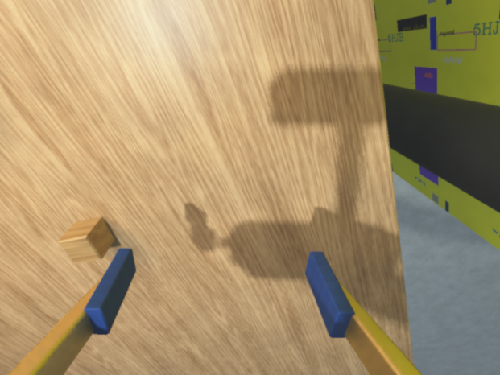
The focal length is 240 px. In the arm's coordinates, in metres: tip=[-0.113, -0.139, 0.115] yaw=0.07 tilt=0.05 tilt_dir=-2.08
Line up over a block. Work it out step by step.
Block: at (87, 241)
Where the gripper would land: (224, 191)
Error right in the image ≈ -0.115 m
Error up in the image ≈ -0.036 m
Image right, in the arm's axes = (cos(yaw), sin(yaw)) = (cos(0.07), sin(0.07)) = (0.998, 0.070)
Image up, in the arm's axes = (-sin(yaw), cos(yaw)) = (-0.070, 0.998)
Move = error right × image right + error up × image up = -0.115 × (0.998, 0.070) + (-0.036) × (-0.070, 0.998) = (-0.112, -0.044) m
New position = tip + move = (-0.113, -0.139) + (-0.112, -0.044) = (-0.225, -0.183) m
Distance to move = √((-0.112)² + (-0.044)²) = 0.120 m
Already lined up (within 0.02 m)? 0.120 ≥ 0.02, so no
